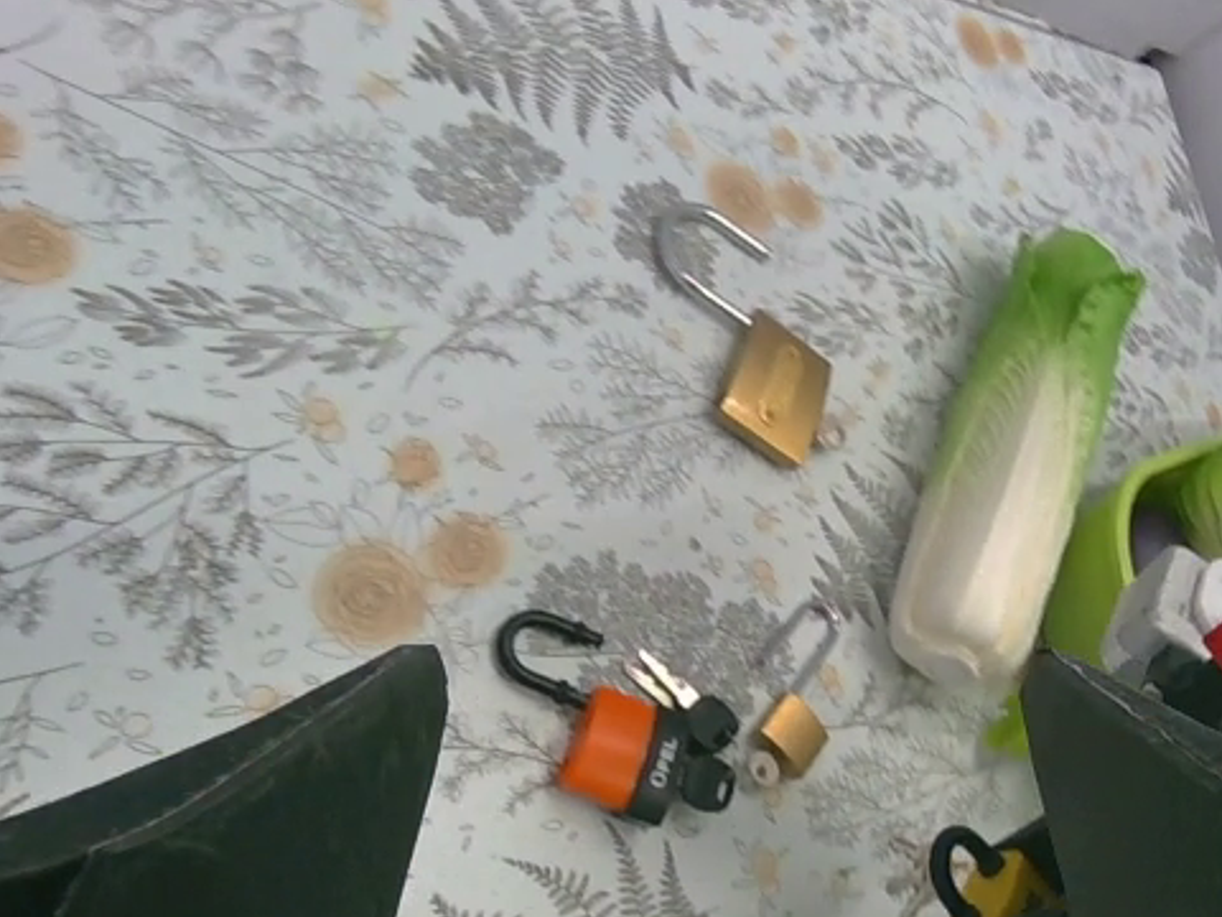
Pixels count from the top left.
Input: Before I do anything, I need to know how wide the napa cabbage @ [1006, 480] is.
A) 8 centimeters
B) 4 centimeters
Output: A
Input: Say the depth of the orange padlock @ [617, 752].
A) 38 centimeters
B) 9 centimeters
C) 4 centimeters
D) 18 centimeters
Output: A
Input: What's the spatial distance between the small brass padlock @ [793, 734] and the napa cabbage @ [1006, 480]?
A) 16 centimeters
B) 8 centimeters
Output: A
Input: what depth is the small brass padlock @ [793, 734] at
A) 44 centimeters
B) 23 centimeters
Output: A
